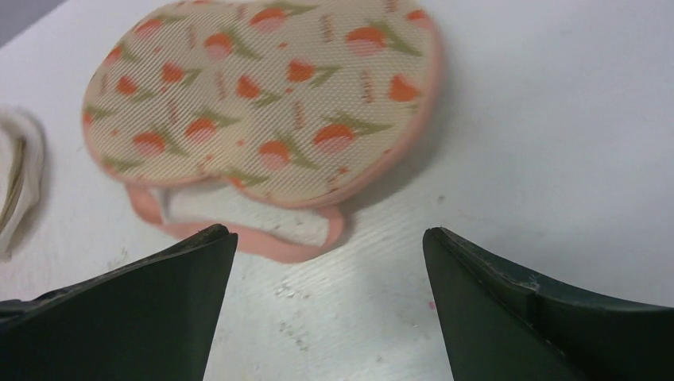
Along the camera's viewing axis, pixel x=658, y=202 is 211mm out.
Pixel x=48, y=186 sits 375mm from the camera.
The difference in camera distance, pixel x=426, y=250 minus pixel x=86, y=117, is -157mm.
